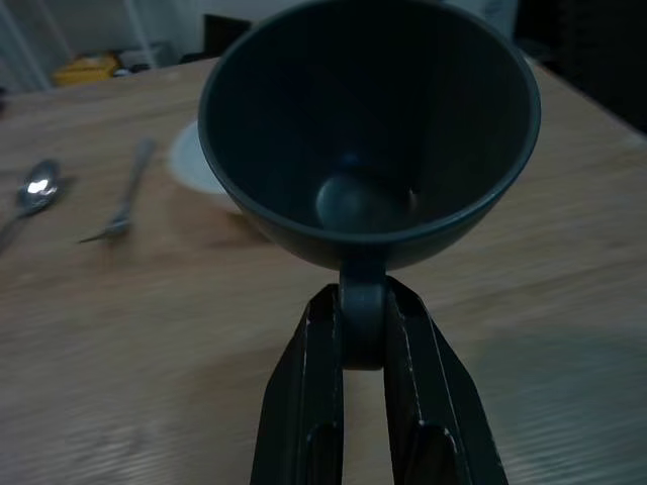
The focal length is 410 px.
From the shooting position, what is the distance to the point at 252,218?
0.316ft

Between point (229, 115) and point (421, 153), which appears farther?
point (421, 153)

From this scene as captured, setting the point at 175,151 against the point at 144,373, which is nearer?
the point at 144,373

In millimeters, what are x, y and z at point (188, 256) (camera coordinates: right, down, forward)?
(-104, 11, 309)

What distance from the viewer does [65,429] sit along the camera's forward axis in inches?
8.83

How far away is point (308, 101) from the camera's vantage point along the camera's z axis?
0.466 feet

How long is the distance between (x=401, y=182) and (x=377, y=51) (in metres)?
0.05

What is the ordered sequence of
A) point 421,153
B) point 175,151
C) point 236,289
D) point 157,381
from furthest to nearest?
point 175,151
point 236,289
point 157,381
point 421,153

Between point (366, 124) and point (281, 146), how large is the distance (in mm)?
33

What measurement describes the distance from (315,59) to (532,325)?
0.19 metres

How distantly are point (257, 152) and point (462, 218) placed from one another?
7.2cm

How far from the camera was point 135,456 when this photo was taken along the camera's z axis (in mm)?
210

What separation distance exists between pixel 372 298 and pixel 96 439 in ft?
0.67

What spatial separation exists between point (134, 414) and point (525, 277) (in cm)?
24.2

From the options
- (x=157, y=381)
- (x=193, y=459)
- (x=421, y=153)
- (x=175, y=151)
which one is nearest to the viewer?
(x=421, y=153)

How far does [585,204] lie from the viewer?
0.977ft

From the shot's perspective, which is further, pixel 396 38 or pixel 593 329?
pixel 593 329

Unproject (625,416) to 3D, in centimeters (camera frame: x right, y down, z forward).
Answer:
(14.0, 8.3, 19.6)

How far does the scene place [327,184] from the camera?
0.537ft

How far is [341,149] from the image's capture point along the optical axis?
0.525 ft

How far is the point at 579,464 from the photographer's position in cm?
18.4

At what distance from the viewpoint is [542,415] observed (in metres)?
0.20

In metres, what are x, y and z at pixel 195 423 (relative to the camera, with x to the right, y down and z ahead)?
(-0.070, 0.097, 0.218)
